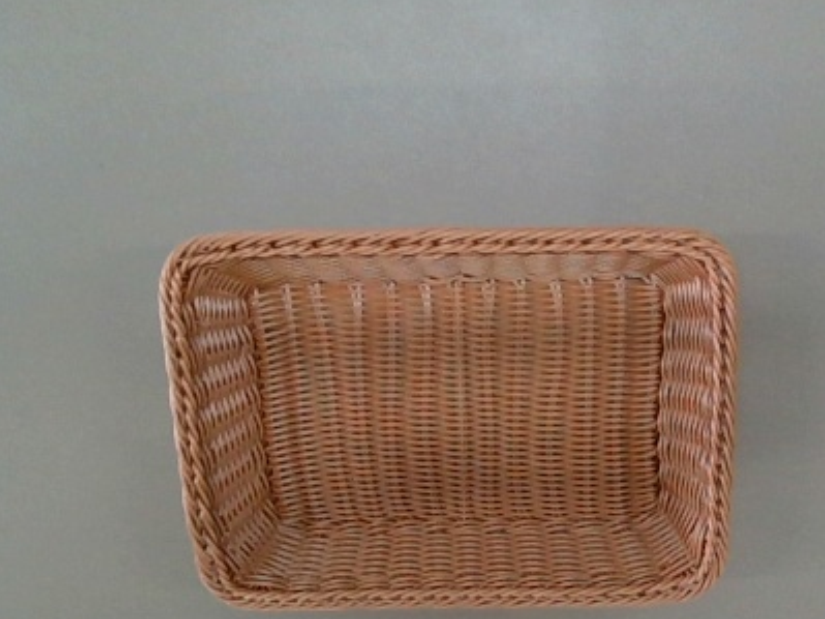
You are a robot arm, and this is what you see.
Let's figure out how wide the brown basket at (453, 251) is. 0.239 m
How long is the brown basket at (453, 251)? 0.341 m
